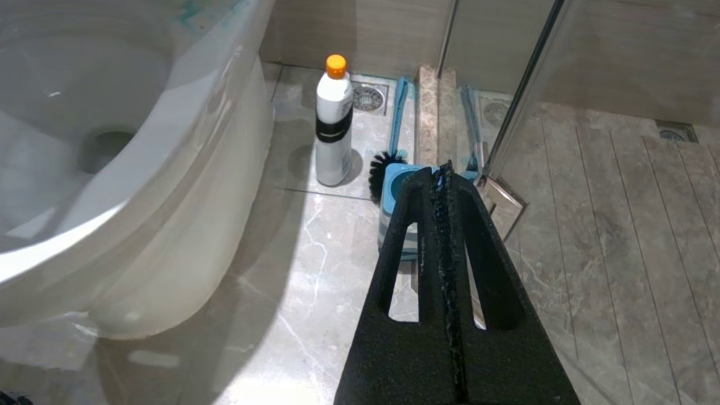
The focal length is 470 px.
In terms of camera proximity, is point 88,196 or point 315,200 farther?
point 315,200

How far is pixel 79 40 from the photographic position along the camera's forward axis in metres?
0.67

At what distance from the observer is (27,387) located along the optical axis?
0.69 meters

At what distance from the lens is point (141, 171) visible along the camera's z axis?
0.44m

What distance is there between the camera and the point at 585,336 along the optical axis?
2.390 ft

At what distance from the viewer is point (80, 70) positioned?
2.262ft

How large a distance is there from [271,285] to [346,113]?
12.55 inches

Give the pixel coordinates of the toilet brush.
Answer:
(389, 155)

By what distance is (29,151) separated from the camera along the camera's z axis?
24.79 inches

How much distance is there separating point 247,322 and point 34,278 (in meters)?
0.40

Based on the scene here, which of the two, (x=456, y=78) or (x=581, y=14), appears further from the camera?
(x=456, y=78)

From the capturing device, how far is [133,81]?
71.1 centimetres

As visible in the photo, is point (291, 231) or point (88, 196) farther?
point (291, 231)

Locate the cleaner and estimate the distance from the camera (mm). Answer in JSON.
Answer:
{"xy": [333, 124], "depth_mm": 800}

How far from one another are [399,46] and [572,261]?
22.79 inches

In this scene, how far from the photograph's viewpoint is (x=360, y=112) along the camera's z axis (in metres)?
1.03

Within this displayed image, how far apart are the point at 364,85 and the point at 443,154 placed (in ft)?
0.95

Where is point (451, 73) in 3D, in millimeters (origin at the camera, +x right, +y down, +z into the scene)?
(196, -274, 974)

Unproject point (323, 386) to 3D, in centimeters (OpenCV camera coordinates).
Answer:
(-5.5, 28.0, 71.0)
